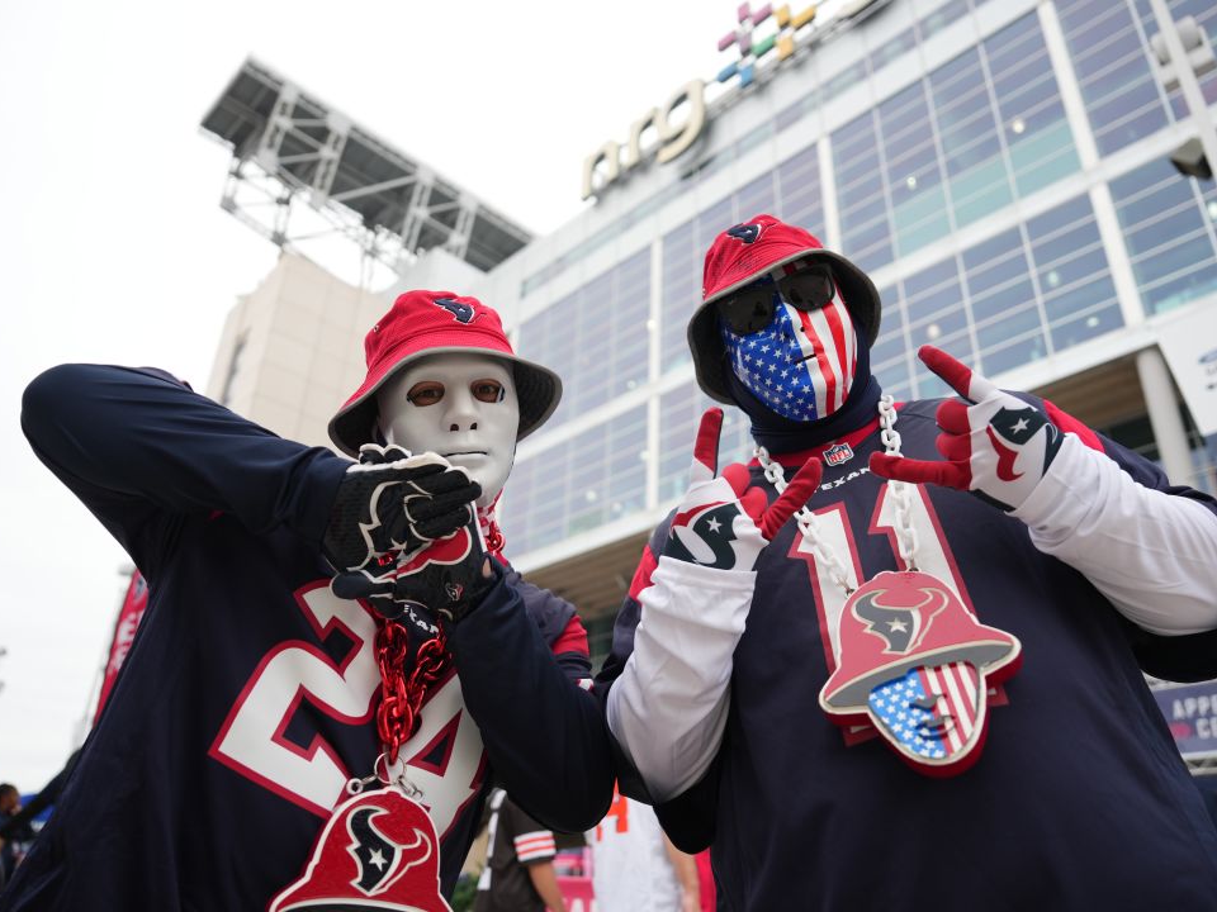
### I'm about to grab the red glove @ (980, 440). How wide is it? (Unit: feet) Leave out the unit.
0.4

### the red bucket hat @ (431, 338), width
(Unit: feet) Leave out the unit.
0.9

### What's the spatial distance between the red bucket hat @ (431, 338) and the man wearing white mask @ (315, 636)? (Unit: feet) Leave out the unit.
1.4

